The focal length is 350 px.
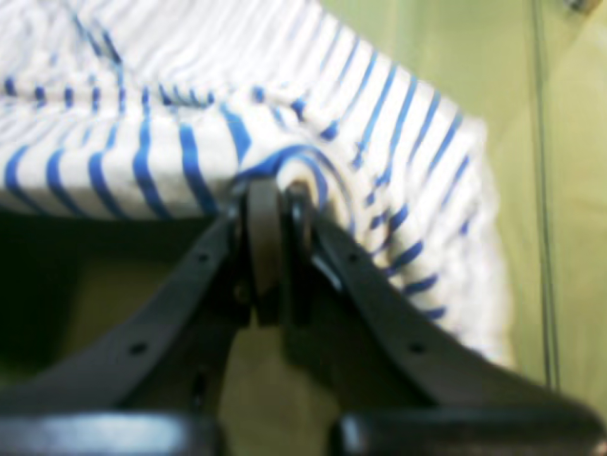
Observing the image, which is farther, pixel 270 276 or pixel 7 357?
pixel 7 357

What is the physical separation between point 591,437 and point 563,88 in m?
0.39

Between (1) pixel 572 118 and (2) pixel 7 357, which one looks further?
(1) pixel 572 118

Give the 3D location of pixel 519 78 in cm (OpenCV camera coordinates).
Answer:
(20.2, -14.0, 33.8)

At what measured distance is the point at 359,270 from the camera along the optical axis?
0.261 feet

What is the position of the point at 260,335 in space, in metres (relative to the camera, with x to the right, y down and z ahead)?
(-0.030, 0.073, 0.236)

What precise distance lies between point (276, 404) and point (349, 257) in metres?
0.18

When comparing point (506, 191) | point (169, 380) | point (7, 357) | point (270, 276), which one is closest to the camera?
point (169, 380)

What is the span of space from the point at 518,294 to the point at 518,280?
0.037 feet

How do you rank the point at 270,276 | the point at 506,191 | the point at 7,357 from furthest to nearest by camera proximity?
the point at 506,191
the point at 7,357
the point at 270,276

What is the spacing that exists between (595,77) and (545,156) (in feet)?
0.36

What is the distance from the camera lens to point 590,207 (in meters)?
0.30

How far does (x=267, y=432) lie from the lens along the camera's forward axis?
217 millimetres

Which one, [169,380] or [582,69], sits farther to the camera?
[582,69]

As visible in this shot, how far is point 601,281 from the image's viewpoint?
0.28 m

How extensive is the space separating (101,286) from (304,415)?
0.16 m

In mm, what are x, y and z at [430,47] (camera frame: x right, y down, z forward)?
(122, -175, 343)

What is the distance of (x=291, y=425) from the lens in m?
0.22

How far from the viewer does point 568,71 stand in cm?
34.5

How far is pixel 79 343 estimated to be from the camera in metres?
0.22

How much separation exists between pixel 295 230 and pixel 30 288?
0.23m

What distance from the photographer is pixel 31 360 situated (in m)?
0.21

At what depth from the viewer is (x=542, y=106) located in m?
0.33
